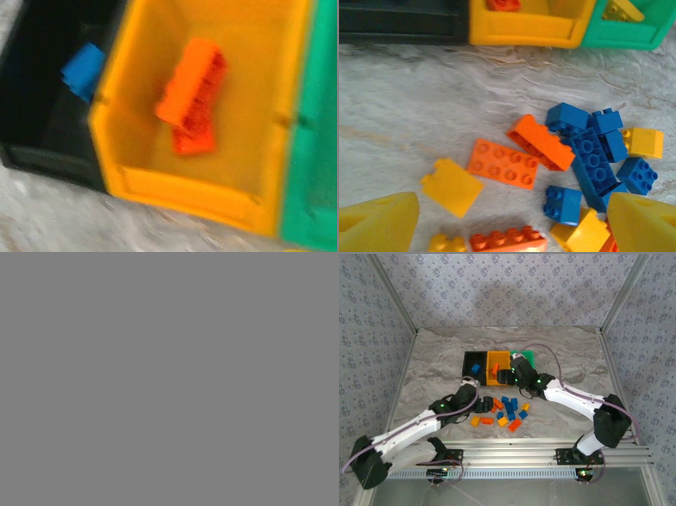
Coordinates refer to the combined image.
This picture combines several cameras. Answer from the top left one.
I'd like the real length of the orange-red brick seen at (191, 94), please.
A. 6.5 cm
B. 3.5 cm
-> A
